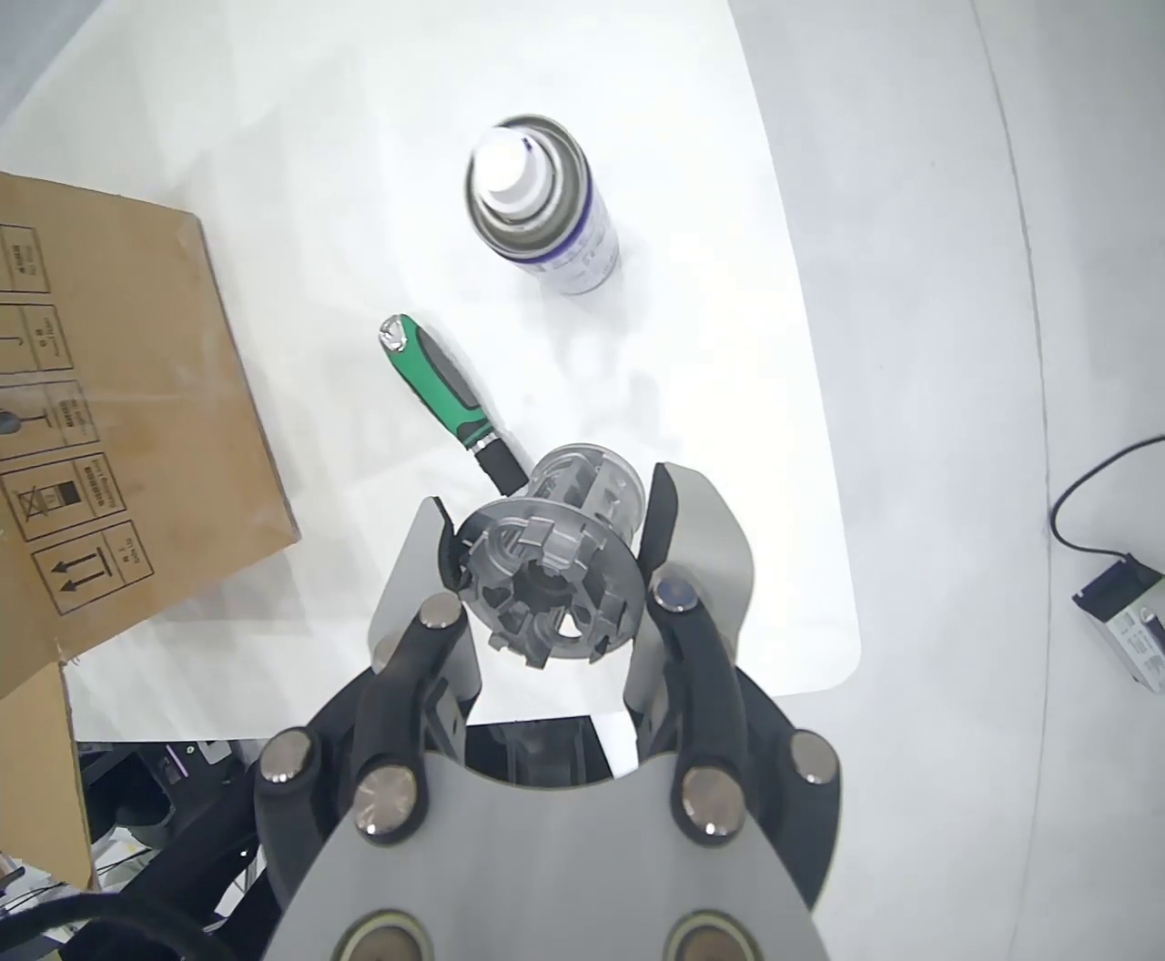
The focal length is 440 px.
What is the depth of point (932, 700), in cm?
85.4
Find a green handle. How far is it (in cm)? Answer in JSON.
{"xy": [410, 348], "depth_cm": 24.7}
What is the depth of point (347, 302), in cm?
27.6
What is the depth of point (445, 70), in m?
0.22
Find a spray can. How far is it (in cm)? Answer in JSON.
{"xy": [535, 205], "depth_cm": 13.9}
